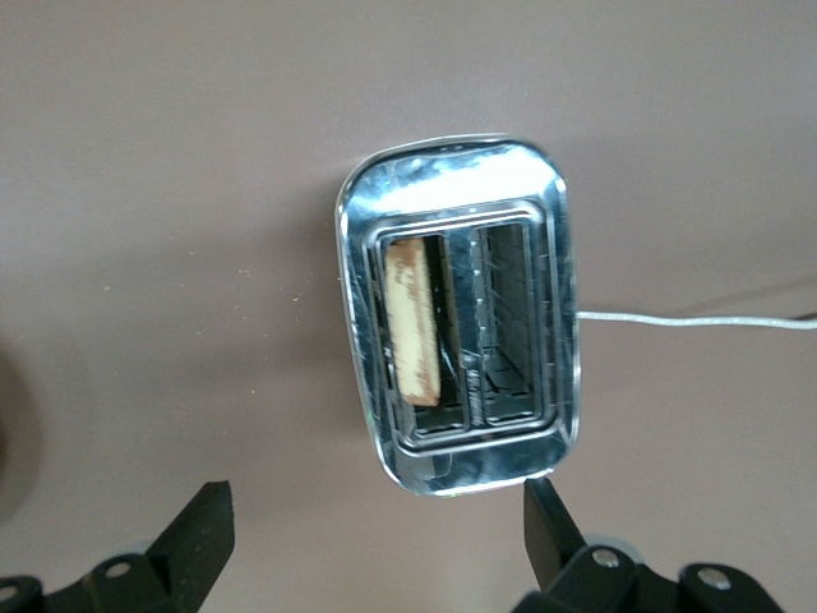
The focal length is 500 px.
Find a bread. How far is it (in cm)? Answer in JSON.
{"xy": [411, 319], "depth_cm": 32.0}
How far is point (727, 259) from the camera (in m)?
0.519
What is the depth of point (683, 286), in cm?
52.3
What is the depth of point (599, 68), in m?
0.461
